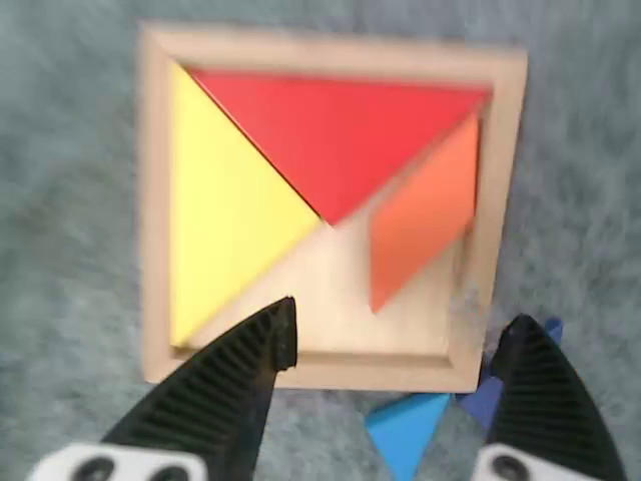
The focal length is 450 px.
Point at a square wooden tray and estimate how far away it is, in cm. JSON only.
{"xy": [331, 41], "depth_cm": 15.0}
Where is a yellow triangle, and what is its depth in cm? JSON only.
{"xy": [225, 221], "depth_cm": 16.2}
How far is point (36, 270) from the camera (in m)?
0.173
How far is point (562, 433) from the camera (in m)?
0.081
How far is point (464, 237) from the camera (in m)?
0.167
